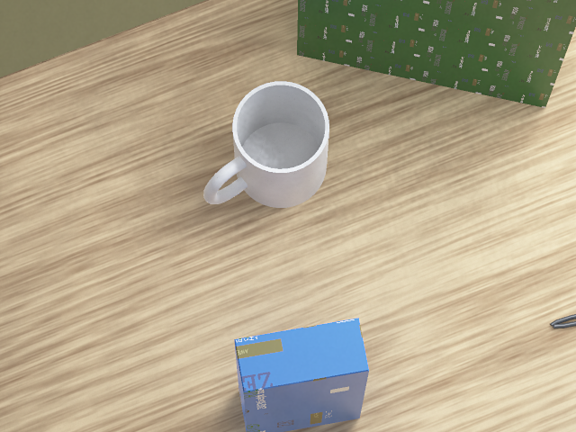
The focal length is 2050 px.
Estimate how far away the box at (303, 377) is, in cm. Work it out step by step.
True size ≈ 9.0 cm
Edge pixels: (238, 389), (367, 366)
Apparent size = √((367 − 238)² + (389 − 366)²) = 131 px
Depth = focal length × true size ÷ apparent size = 2050 × 9.0 ÷ 131 = 140.8 cm
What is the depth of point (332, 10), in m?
1.552
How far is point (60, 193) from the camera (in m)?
1.626
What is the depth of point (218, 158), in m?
1.635
